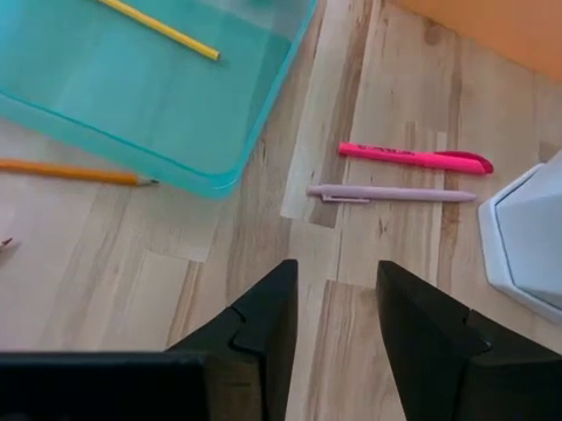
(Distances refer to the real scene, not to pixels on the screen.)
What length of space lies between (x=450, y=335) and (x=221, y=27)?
1.108 feet

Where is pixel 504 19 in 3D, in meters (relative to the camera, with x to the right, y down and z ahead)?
(0.205, -0.176, 0.332)

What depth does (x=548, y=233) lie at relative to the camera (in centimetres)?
22.7

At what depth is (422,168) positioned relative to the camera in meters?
0.319

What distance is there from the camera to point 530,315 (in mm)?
291

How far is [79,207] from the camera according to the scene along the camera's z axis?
0.916 feet

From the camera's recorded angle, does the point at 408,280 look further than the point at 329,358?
No

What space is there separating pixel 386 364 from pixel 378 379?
1.2 cm

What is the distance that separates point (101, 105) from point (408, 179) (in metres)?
0.253

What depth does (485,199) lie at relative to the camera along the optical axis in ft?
1.041

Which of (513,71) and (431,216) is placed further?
(513,71)

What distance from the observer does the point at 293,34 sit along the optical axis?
343mm

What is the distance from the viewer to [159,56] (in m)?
0.321

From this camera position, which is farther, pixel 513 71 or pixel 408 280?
pixel 513 71

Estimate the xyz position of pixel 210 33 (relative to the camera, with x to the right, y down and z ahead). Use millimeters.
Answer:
(-61, -154, 333)

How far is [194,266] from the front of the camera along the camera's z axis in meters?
0.276

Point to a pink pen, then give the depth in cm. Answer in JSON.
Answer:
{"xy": [415, 157], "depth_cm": 31.2}

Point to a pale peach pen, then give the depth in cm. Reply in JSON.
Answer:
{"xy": [392, 194], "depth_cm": 30.5}

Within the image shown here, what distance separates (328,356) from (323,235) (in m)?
0.088
